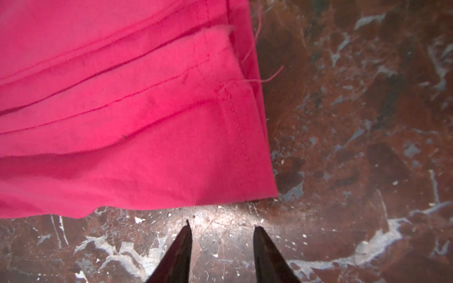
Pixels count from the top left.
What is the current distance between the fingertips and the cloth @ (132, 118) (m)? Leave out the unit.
0.087
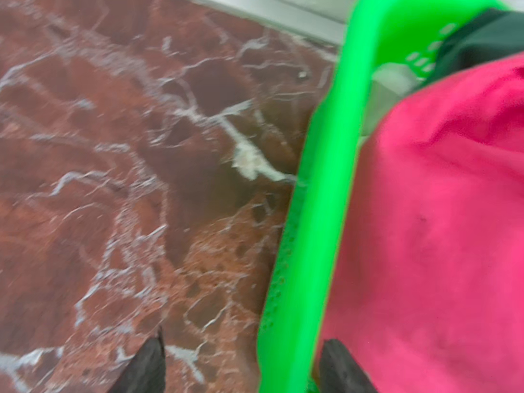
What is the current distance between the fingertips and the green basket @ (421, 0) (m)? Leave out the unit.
0.185
